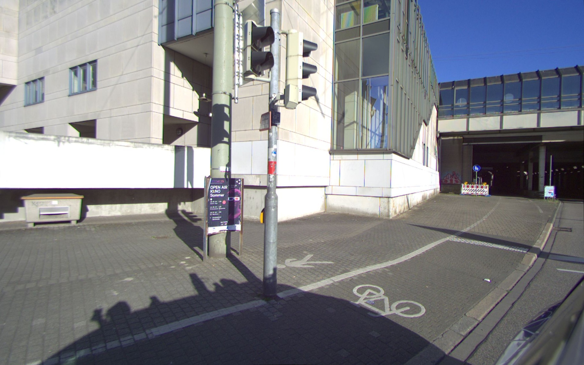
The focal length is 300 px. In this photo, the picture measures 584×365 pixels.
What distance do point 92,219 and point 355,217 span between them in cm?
786

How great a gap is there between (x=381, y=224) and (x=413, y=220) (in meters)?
1.97

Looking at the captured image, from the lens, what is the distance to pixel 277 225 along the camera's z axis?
8.07m

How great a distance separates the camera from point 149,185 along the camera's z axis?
27.8 ft

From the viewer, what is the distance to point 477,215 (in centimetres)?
1242

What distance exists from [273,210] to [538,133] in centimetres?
3337

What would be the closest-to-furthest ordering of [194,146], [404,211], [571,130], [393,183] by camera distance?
[393,183]
[404,211]
[194,146]
[571,130]

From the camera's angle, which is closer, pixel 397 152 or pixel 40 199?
pixel 40 199

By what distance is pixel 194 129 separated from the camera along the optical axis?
1390 centimetres

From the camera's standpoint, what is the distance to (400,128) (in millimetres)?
11584

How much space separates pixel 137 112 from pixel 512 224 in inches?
566

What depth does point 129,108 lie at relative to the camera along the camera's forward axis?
12277 mm

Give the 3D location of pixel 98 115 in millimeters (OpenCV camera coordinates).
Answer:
(-8421, -2717, 13408)

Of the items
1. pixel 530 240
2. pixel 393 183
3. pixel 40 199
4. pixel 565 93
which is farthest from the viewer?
pixel 565 93

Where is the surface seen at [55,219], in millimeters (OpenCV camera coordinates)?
(-5705, 953, 7403)

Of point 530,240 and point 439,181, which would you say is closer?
point 530,240

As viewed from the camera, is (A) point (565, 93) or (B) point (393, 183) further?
(A) point (565, 93)

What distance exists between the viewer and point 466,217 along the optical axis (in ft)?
37.7

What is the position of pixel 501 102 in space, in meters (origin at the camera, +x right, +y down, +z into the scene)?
(18.93, -6.60, 26.84)

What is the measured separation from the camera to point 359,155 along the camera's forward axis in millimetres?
11316

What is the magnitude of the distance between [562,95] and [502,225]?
66.6 ft

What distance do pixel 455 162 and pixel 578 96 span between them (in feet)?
38.7

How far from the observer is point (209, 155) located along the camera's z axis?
31.2ft
